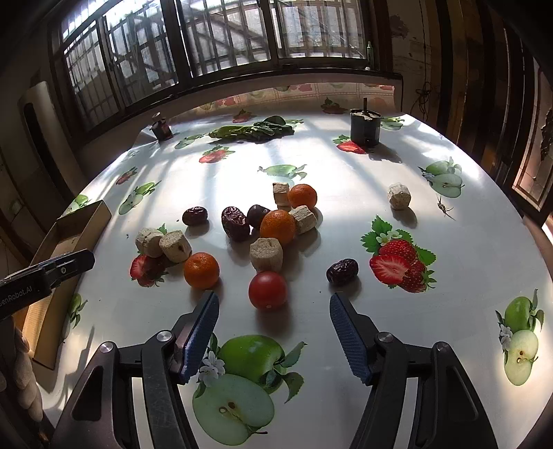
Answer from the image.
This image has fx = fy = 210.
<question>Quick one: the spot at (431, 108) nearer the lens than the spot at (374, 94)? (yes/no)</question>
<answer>no</answer>
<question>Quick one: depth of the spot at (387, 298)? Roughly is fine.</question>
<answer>6 inches</answer>
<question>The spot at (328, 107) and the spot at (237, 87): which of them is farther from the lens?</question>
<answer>the spot at (237, 87)</answer>
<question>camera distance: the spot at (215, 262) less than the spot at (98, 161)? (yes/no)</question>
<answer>yes</answer>
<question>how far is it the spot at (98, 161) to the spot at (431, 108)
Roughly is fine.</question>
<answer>103 inches</answer>
